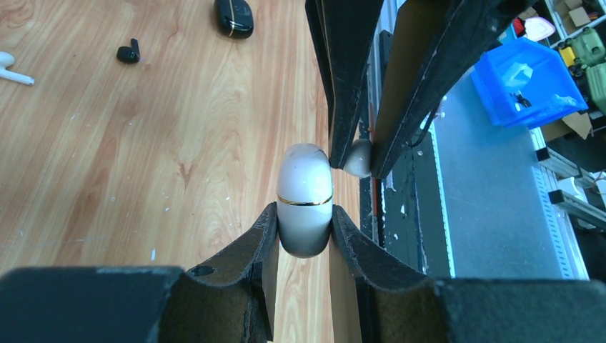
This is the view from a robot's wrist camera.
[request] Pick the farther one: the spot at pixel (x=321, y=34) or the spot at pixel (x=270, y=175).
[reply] the spot at pixel (x=270, y=175)
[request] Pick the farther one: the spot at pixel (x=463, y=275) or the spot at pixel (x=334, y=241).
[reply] the spot at pixel (x=463, y=275)
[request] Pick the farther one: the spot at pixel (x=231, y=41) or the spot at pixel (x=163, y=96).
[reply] the spot at pixel (x=231, y=41)
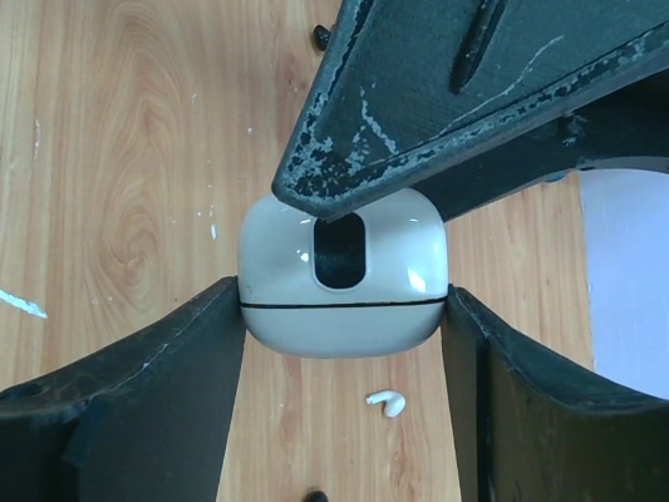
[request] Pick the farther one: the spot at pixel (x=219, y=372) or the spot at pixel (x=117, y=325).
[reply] the spot at pixel (x=117, y=325)
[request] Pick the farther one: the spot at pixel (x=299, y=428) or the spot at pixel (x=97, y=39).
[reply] the spot at pixel (x=299, y=428)
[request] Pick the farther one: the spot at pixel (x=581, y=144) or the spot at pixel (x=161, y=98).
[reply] the spot at pixel (x=161, y=98)
